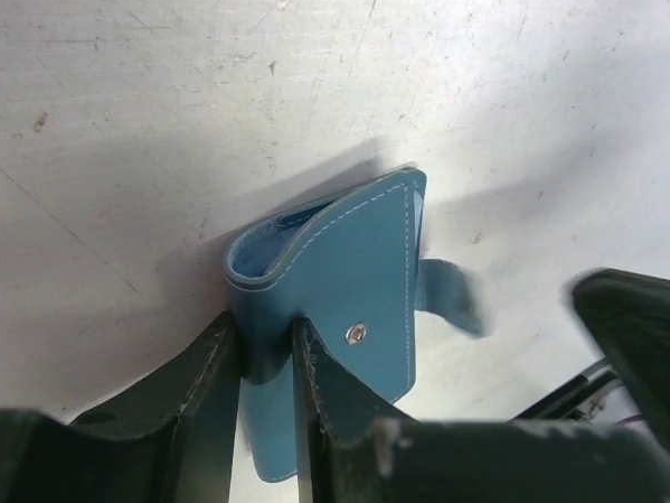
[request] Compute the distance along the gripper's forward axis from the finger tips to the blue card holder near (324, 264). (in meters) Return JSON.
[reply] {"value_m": 0.007}
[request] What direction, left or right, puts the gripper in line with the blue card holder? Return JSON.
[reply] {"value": "right"}
